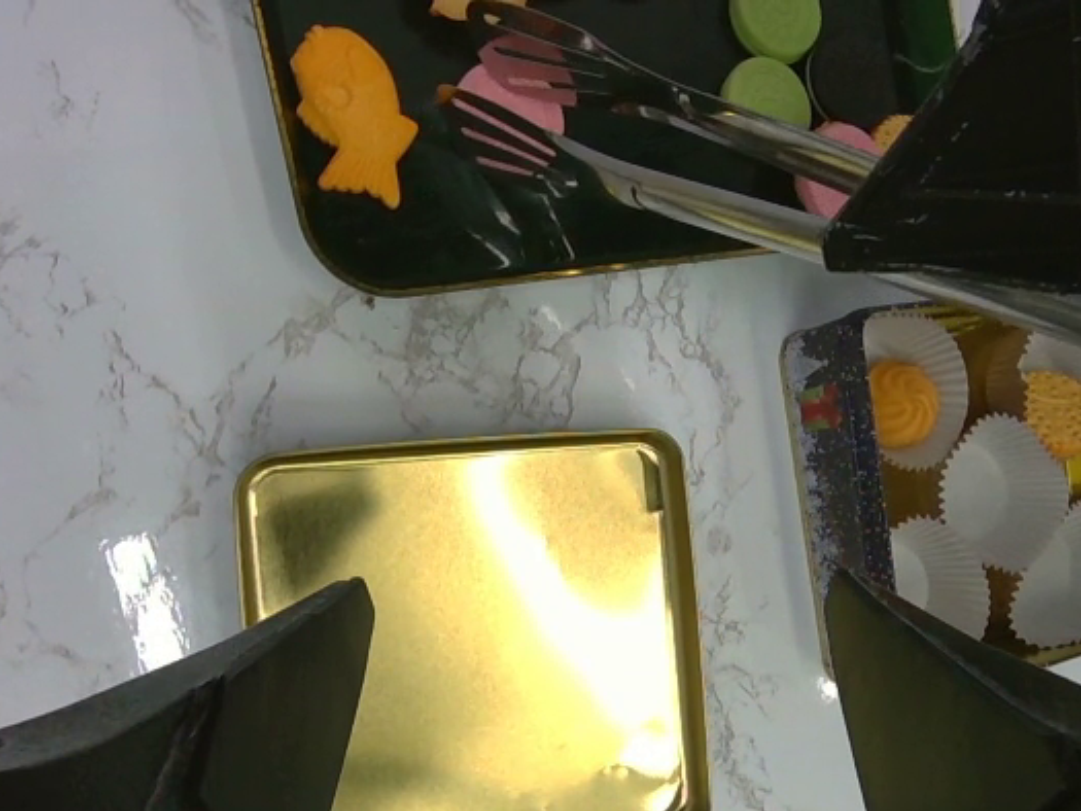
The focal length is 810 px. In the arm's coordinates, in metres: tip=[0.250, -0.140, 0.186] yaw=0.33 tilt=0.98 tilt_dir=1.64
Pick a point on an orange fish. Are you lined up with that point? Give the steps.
Orange fish: at (346, 83)
Where the gripper would land if lowered vertically: (439, 569)
Gap right in the image ~ -0.039 m
Gap up in the image ~ 0.174 m
Image right, in the arm's axes = (cos(yaw), sin(yaw)) = (cos(0.33), sin(0.33)) = (0.946, 0.324)
Image up, in the arm's axes = (-sin(yaw), cos(yaw)) = (-0.324, 0.946)
Move = gap right * image right + gap up * image up = -0.039 * (0.946, 0.324) + 0.174 * (-0.324, 0.946) = (-0.093, 0.152) m
New position = tip + move = (0.250, -0.140) + (-0.093, 0.152) = (0.157, 0.012) m
Distance to move = sqrt((-0.093)**2 + 0.152**2) = 0.178 m
Lined up (within 0.02 m)? 0.178 >= 0.02, so no
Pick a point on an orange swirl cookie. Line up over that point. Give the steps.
Orange swirl cookie: at (904, 396)
Where the gripper would land if lowered vertically: (439, 569)
Gap right in the image ~ 0.206 m
Gap up in the image ~ 0.076 m
Image right, in the arm's axes = (cos(yaw), sin(yaw)) = (cos(0.33), sin(0.33)) = (0.946, 0.324)
Image up, in the arm's axes = (-sin(yaw), cos(yaw)) = (-0.324, 0.946)
Move = gap right * image right + gap up * image up = 0.206 * (0.946, 0.324) + 0.076 * (-0.324, 0.946) = (0.170, 0.139) m
New position = tip + move = (0.250, -0.140) + (0.170, 0.139) = (0.420, -0.001) m
Distance to move = sqrt(0.170**2 + 0.139**2) = 0.220 m
Lined up to begin with (within 0.02 m)? 0.220 >= 0.02, so no
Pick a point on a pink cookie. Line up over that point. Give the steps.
Pink cookie: at (546, 114)
Where the gripper would land if lowered vertically: (439, 569)
Gap right in the image ~ 0.039 m
Gap up in the image ~ 0.182 m
Image right, in the arm's axes = (cos(yaw), sin(yaw)) = (cos(0.33), sin(0.33)) = (0.946, 0.324)
Image up, in the arm's axes = (-sin(yaw), cos(yaw)) = (-0.324, 0.946)
Move = gap right * image right + gap up * image up = 0.039 * (0.946, 0.324) + 0.182 * (-0.324, 0.946) = (-0.022, 0.185) m
New position = tip + move = (0.250, -0.140) + (-0.022, 0.185) = (0.228, 0.045) m
Distance to move = sqrt((-0.022)**2 + 0.185**2) = 0.186 m
Lined up to begin with (within 0.02 m)? 0.186 >= 0.02, so no
